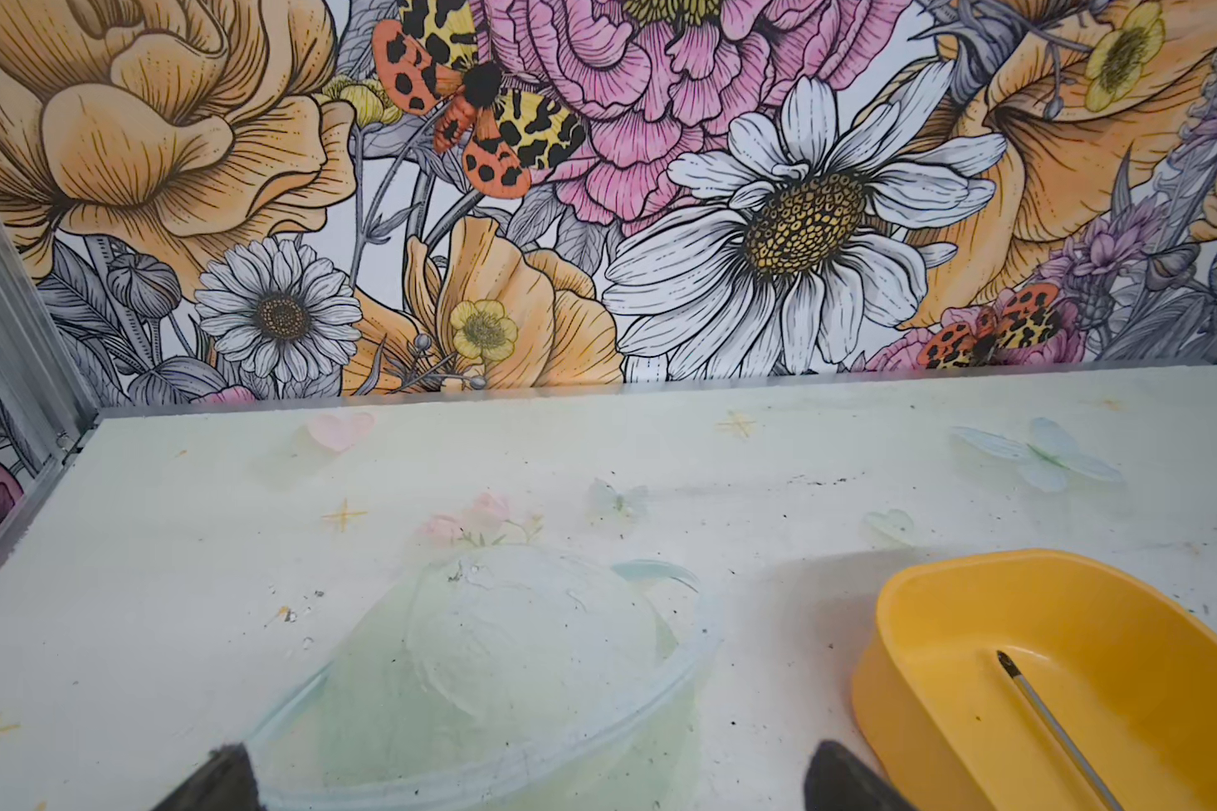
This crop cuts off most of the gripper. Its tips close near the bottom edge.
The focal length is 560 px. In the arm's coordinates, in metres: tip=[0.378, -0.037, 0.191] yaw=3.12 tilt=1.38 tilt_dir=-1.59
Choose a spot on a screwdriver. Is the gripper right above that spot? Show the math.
Screwdriver: pixel (1102, 783)
Where the gripper would land: below the image
Gap right in the image ≈ 0.276 m
Gap up in the image ≈ 0.077 m
Image right, in the arm's axes = (cos(yaw), sin(yaw)) = (cos(3.12), sin(3.12)) = (-1.000, 0.022)
Image up, in the arm's axes = (-sin(yaw), cos(yaw)) = (-0.022, -1.000)
Move = gap right × image right + gap up × image up = 0.276 × (-1.000, 0.022) + 0.077 × (-0.022, -1.000) = (-0.278, -0.071) m
Goal = tip + move = (0.378, -0.037) + (-0.278, -0.071) = (0.100, -0.108) m
Distance to move = √((-0.278)² + (-0.071)²) = 0.287 m
Lined up (within 0.02 m)? 0.287 ≥ 0.02, so no
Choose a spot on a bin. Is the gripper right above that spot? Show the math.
Bin: pixel (965, 603)
Where the gripper would land: below the image
Gap right in the image ≈ 0.241 m
Gap up in the image ≈ 0.151 m
Image right, in the arm's axes = (cos(yaw), sin(yaw)) = (cos(3.12), sin(3.12)) = (-1.000, 0.022)
Image up, in the arm's axes = (-sin(yaw), cos(yaw)) = (-0.022, -1.000)
Move = gap right × image right + gap up × image up = 0.241 × (-1.000, 0.022) + 0.151 × (-0.022, -1.000) = (-0.244, -0.146) m
Goal = tip + move = (0.378, -0.037) + (-0.244, -0.146) = (0.134, -0.183) m
Distance to move = √((-0.244)² + (-0.146)²) = 0.284 m
Lined up (within 0.02 m)? 0.284 ≥ 0.02, so no
